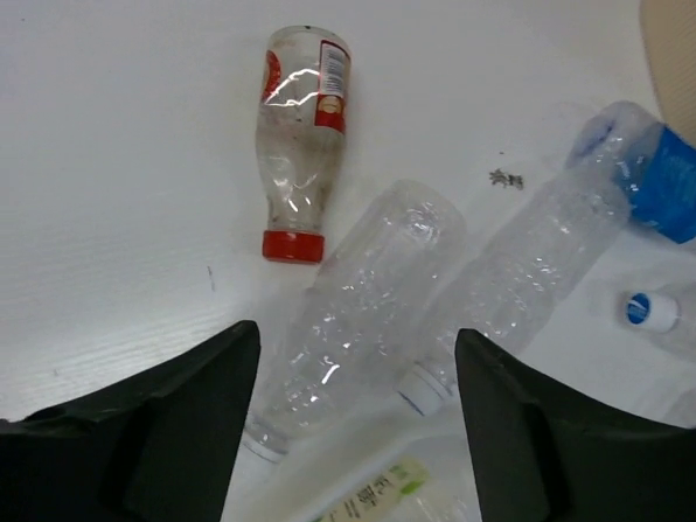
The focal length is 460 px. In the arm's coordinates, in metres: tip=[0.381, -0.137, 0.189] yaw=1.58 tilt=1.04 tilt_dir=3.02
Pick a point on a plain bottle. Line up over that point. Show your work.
Plain bottle: pixel (343, 315)
Going straight down, the gripper lands at: (311, 343)
Gap right in the picture ≈ 0.020 m
Gap up in the picture ≈ 0.017 m
Picture right, in the arm's axes = (cos(yaw), sin(yaw)) = (cos(1.58), sin(1.58)) = (-0.009, 1.000)
Picture up, in the arm's axes = (-sin(yaw), cos(yaw)) = (-1.000, -0.009)
Move = gap right * picture right + gap up * picture up = 0.020 * (-0.009, 1.000) + 0.017 * (-1.000, -0.009) = (-0.017, 0.020) m
Target = tip + move = (0.381, -0.137) + (-0.017, 0.020) = (0.364, -0.117) m
Length of the move = sqrt((-0.017)^2 + 0.020^2) = 0.026 m
Lined up already (within 0.02 m)? 0.026 >= 0.02, so no
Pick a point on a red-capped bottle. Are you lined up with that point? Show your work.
Red-capped bottle: pixel (298, 140)
Going straight down, the gripper lands at: (311, 343)
Gap right in the picture ≈ -0.014 m
Gap up in the picture ≈ 0.125 m
Picture right, in the arm's axes = (cos(yaw), sin(yaw)) = (cos(1.58), sin(1.58)) = (-0.009, 1.000)
Picture up, in the arm's axes = (-sin(yaw), cos(yaw)) = (-1.000, -0.009)
Move = gap right * picture right + gap up * picture up = -0.014 * (-0.009, 1.000) + 0.125 * (-1.000, -0.009) = (-0.125, -0.015) m
Target = tip + move = (0.381, -0.137) + (-0.125, -0.015) = (0.256, -0.152) m
Length of the move = sqrt((-0.125)^2 + (-0.015)^2) = 0.126 m
Lined up (within 0.02 m)? 0.126 >= 0.02, so no
